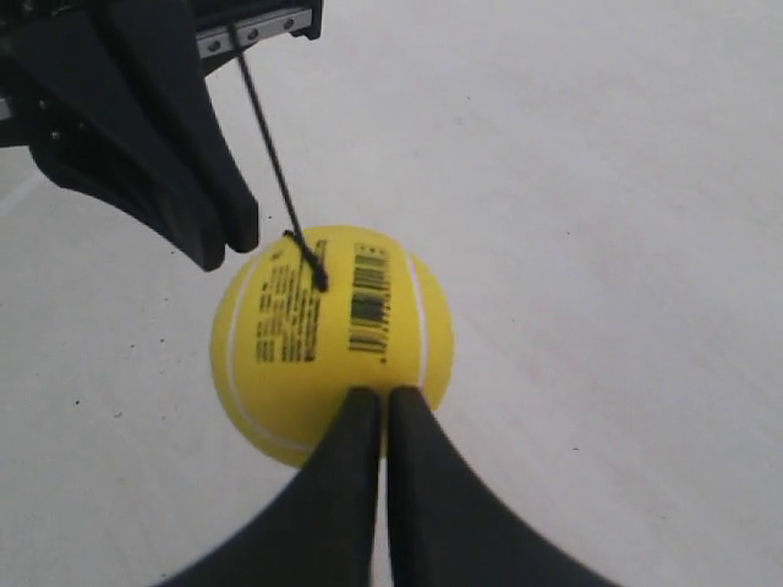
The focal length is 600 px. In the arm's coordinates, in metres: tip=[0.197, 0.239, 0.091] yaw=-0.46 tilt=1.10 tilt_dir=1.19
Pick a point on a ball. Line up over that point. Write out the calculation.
Ball: pixel (330, 336)
Where the gripper would land: (428, 582)
Offset right in the picture ≈ -0.009 m
Offset up in the picture ≈ 0.012 m
Picture right, in the arm's axes = (cos(yaw), sin(yaw)) = (cos(-0.46), sin(-0.46)) = (0.896, -0.444)
Picture up, in the arm's axes = (-sin(yaw), cos(yaw)) = (0.444, 0.896)
Move = offset right × picture right + offset up × picture up = -0.009 × (0.896, -0.444) + 0.012 × (0.444, 0.896) = (-0.003, 0.015) m
Target = tip + move = (0.197, 0.239) + (-0.003, 0.015) = (0.194, 0.254) m
Distance to move = √((-0.003)² + 0.015²) = 0.015 m
Lined up before the move (within 0.02 m)? 0.015 < 0.02, so yes
